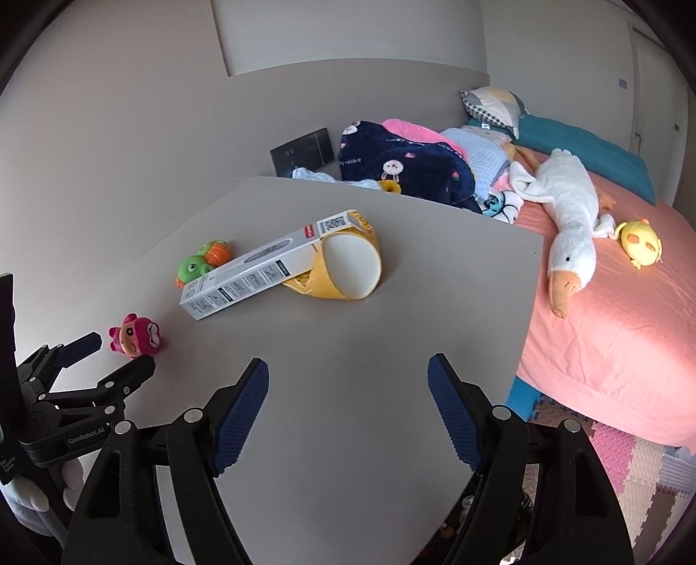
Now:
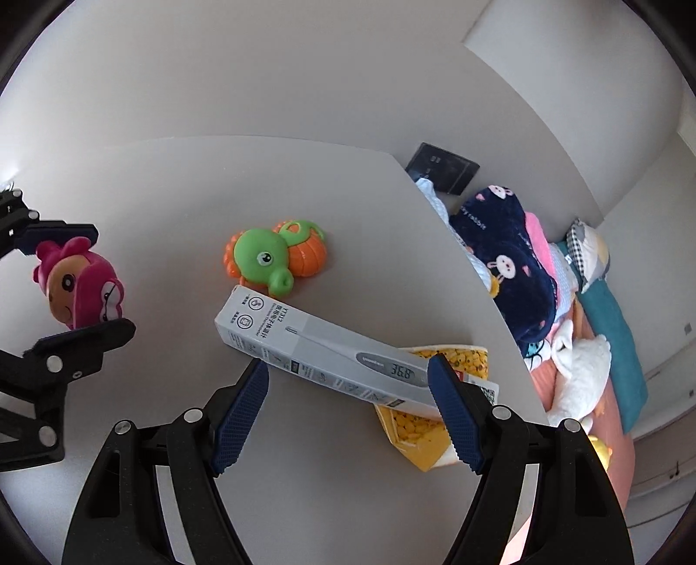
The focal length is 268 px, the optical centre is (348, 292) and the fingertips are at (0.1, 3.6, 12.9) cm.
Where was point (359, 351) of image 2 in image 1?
[245, 258]
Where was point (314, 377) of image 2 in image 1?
[237, 292]
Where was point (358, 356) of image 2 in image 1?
[245, 261]
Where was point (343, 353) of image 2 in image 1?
[238, 265]
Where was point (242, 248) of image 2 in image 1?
[180, 271]
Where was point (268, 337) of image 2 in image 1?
[203, 289]
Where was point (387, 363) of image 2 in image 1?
[261, 252]
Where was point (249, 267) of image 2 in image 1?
[186, 276]
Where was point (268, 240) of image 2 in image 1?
[191, 259]
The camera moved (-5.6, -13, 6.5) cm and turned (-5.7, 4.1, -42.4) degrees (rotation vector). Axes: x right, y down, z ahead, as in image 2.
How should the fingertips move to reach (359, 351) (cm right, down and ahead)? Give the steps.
Match in image 1: (245, 258)
Lens distortion: small
Corrected for the turn = (245, 258) rotated by (5.7, -4.1, 42.4) degrees = (284, 160)
Disparity in y = 160 - 351 = -191 px
Pixels from centre = 160 - 292 = -132 px
Depth = (focal length × move down - pixels from centre × move ahead) / disparity = (268 × (-13) - (-132) × 6.5) / (-191) = (-3484 - (-858)) / (-191) = -2626 / (-191) = 13.7 cm
Right of the camera = (x - centre x) × depth / focal length = (359 - 348) × 13.7 / 268 = 0.6 cm
Down from the camera = (y - centre y) × depth / focal length = (351 - 292) × 13.7 / 268 = 3.0 cm
From the fingertips = (right, down, depth) - fingertips = (0.6, 3.0, 13.7) - (0.1, 3.6, 12.9) = (0.5, -0.6, 0.8) cm
Would the fingertips close on that exact spot? maybe
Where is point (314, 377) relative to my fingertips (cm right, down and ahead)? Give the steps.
Match in image 1: (237, 292)
Lens distortion: small
Corrected for the turn = (237, 292) rotated by (5.7, -4.1, 42.4) degrees = (254, 181)
Disparity in y = 181 - 377 = -196 px
Pixels from centre = 181 - 292 = -111 px
Depth = (focal length × move down - pixels from centre × move ahead) / disparity = (268 × (-13) - (-111) × 6.5) / (-196) = (-3484 - (-721.5)) / (-196) = -2762.5 / (-196) = 14.1 cm
Right of the camera ≈ -1.8 cm
Down from the camera ≈ 4.7 cm
From the fingertips = (right, down, depth) - fingertips = (-1.8, 4.7, 14.1) - (0.1, 3.6, 12.9) = (-1.9, 1.1, 1.2) cm
Would the fingertips close on that exact spot? maybe
